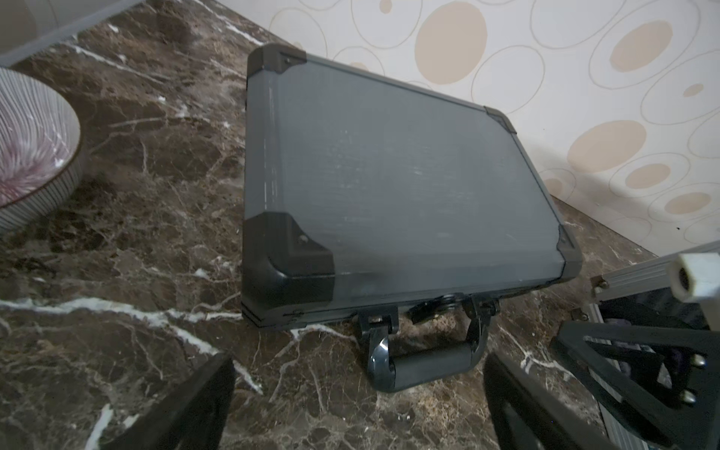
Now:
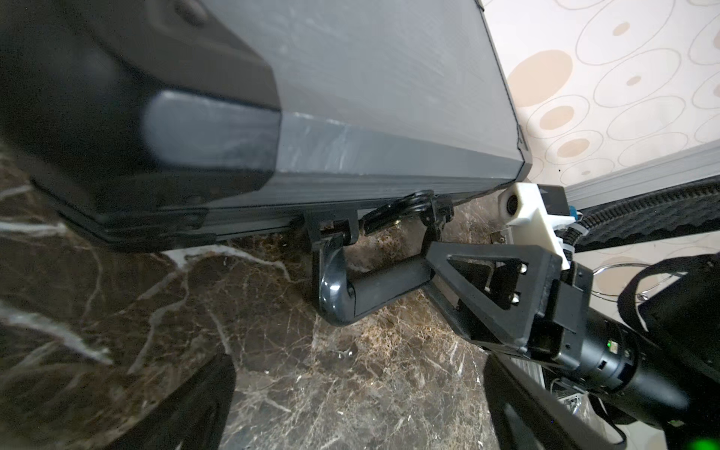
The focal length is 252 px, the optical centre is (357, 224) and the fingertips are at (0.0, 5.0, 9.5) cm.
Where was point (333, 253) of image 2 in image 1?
[379, 339]
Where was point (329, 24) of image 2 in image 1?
[365, 216]
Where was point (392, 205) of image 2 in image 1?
[428, 303]
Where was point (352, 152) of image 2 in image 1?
[376, 284]
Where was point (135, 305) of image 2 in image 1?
[274, 360]
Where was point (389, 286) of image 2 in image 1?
[427, 367]
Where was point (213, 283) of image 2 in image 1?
[312, 349]
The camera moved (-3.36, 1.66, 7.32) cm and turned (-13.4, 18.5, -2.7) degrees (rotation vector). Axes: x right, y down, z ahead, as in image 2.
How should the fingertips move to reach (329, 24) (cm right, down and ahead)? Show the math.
Same point in image 1: (365, 216)
Lens distortion: small, but non-square pixels can throw off triangulation
Depth ≈ 8.4 cm
Right of the camera ≈ -0.9 cm
Down from the camera ≈ -6.2 cm
From the fingertips = (right, down, depth) - fingertips = (-0.9, -6.2, 8.4) - (0.0, 5.0, 9.5) = (-0.9, -11.2, -1.1) cm
Is that point where the fingertips would close? no
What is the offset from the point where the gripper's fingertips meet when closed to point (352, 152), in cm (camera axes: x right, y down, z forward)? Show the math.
Same point in image 1: (376, 284)
Lens distortion: small, but non-square pixels can throw off triangulation
Depth ≈ 8.1 cm
Right of the camera = (x - centre x) · depth / focal length = (352 - 357) · 8.1 / 252 = -0.2 cm
Down from the camera = (y - centre y) · depth / focal length = (152 - 224) · 8.1 / 252 = -2.3 cm
From the fingertips = (right, down, depth) - fingertips = (-0.2, -2.3, 8.1) - (0.0, 5.0, 9.5) = (-0.2, -7.3, -1.4) cm
Is that point where the fingertips would close? no
